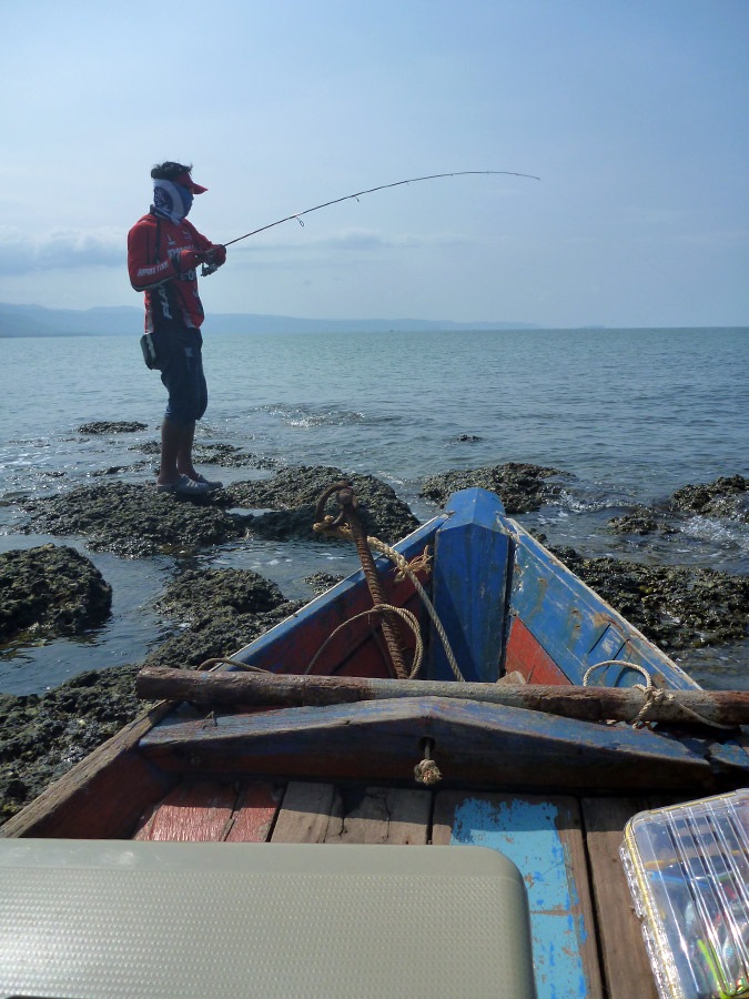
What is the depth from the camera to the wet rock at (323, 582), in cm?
705.9
